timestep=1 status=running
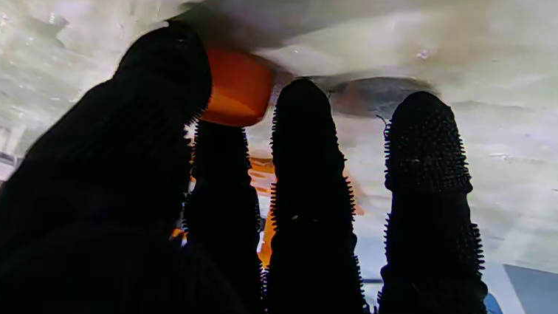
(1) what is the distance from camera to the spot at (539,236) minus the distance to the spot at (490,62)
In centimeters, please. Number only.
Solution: 17.3
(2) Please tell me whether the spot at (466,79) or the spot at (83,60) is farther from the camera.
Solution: spot at (83,60)
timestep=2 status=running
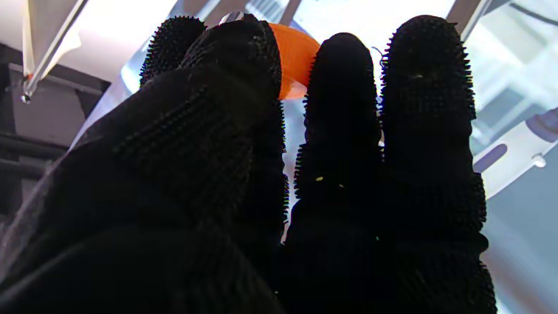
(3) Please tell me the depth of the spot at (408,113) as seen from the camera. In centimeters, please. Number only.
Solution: 11.0
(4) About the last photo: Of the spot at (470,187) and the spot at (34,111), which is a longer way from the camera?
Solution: spot at (34,111)
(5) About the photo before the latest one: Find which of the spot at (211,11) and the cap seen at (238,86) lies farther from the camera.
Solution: cap seen at (238,86)
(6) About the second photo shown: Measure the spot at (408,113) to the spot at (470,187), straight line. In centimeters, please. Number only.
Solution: 2.4
